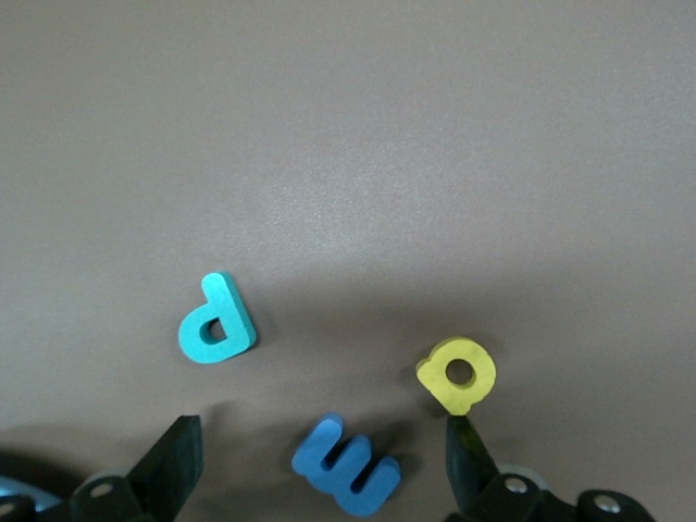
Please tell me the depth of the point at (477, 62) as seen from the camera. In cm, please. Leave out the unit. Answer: 15.9
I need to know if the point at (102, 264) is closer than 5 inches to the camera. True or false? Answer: False
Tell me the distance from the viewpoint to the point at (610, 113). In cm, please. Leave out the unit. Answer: 15.7
